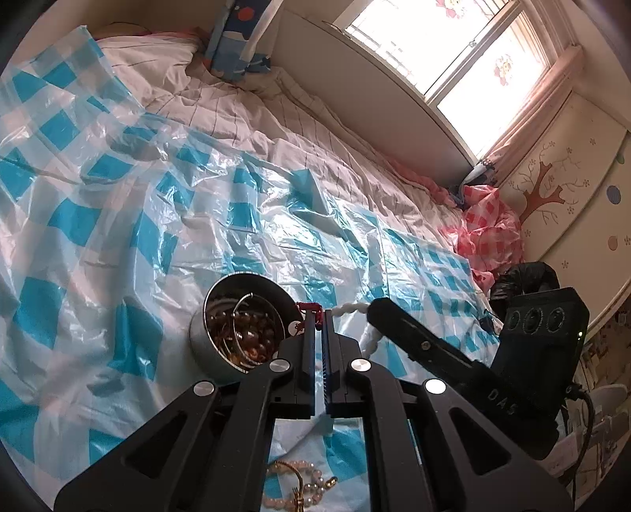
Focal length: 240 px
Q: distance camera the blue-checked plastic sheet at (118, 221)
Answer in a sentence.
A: The blue-checked plastic sheet at (118, 221) lies at roughly 19.0 cm from the camera.
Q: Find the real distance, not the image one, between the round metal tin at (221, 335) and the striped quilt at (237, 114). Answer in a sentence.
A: From the round metal tin at (221, 335) to the striped quilt at (237, 114) it is 57.8 cm.
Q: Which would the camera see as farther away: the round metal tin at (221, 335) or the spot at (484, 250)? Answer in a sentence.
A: Comparing the round metal tin at (221, 335) with the spot at (484, 250), the object at greater depth is the spot at (484, 250).
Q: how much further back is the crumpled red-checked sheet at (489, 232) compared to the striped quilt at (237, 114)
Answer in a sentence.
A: How much farther the crumpled red-checked sheet at (489, 232) is than the striped quilt at (237, 114) from the camera: 45.5 cm.
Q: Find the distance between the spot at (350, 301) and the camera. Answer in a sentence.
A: In camera coordinates, the spot at (350, 301) has a depth of 35.6 cm.
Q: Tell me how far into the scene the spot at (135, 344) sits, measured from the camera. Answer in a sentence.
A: The camera's distance to the spot at (135, 344) comes out to 14.4 cm.
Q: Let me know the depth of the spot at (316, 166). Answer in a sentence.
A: From the lens, the spot at (316, 166) is about 57.7 cm away.
